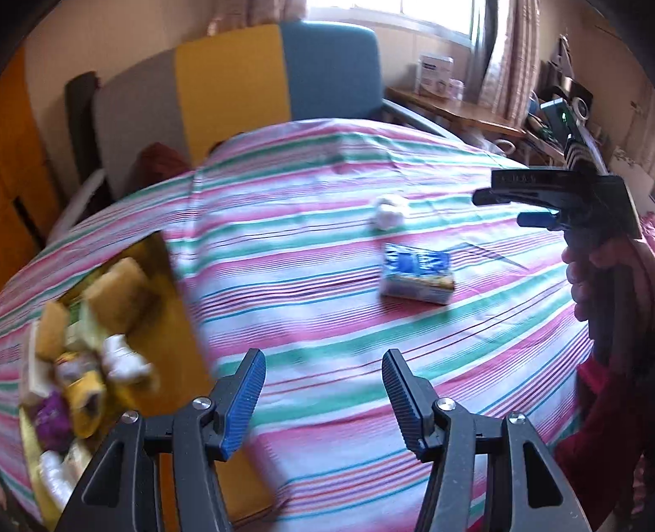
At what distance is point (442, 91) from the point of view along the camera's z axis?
3.003ft

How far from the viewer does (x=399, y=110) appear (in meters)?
0.80

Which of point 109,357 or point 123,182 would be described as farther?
point 123,182

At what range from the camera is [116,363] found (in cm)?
15.0

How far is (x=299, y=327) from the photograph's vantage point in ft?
0.71

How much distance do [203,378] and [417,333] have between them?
191mm

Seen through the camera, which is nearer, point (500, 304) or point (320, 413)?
point (320, 413)

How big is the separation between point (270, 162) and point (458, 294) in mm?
353

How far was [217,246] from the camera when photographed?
0.28 meters

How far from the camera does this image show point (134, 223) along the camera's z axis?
0.33 metres

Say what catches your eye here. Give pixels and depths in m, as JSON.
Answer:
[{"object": "blue-white tissue packet", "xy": [416, 278], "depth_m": 0.229}]

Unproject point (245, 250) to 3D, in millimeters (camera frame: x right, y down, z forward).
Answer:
(-92, -18, 281)

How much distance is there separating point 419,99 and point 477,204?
981 millimetres

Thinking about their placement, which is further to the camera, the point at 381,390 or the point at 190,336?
the point at 190,336

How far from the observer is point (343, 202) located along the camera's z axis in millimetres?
351

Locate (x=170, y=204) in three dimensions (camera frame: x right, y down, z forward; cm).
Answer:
(-25.7, -10.5, 35.7)

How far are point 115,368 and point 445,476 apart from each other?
23.3 cm

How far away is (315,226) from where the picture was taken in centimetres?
31.3
